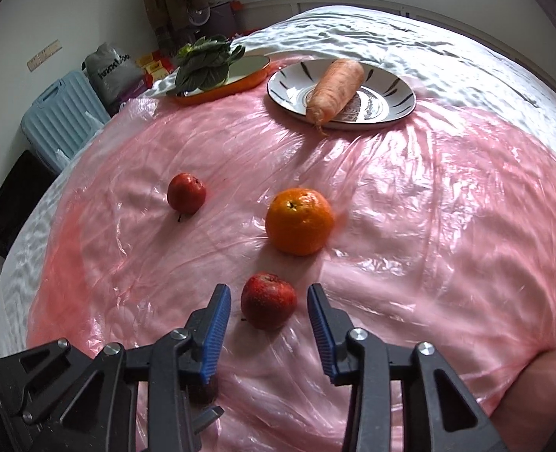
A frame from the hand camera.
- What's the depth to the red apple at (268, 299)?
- approximately 12.0 centimeters
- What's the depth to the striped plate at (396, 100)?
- approximately 24.7 centimeters
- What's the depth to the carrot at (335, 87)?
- approximately 20.1 centimeters
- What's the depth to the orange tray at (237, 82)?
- approximately 27.5 centimeters
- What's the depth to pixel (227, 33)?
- approximately 137.0 centimeters
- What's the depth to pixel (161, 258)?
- approximately 16.7 centimeters
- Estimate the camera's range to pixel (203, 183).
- approximately 19.6 centimeters
